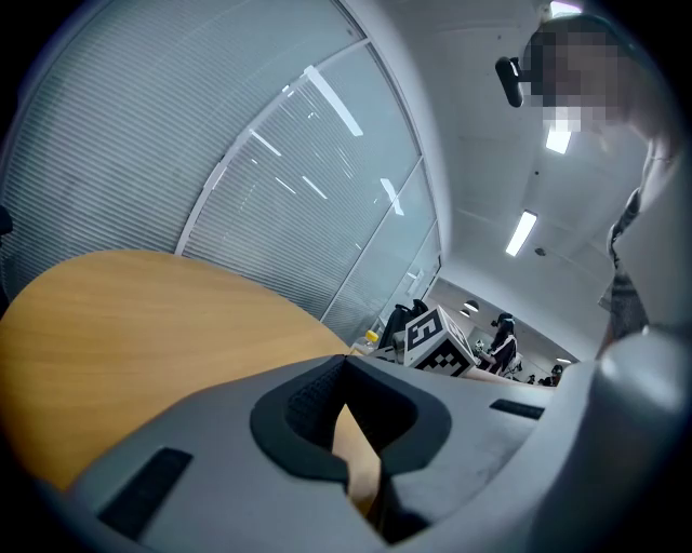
Prompt: In this picture, how far from the camera is the spot at (x=429, y=251)?
A: 362.4 inches
B: 189.6 inches
C: 99.2 inches
Response: C

Prompt: what's the real distance the spot at (x=287, y=324) to the spot at (x=429, y=251)
A: 101.8 inches
B: 202.2 inches
Response: A

Prompt: Could you check which is nearer to the camera, the spot at (x=467, y=250) or the spot at (x=330, y=302)?
A: the spot at (x=467, y=250)
B: the spot at (x=330, y=302)
Response: B

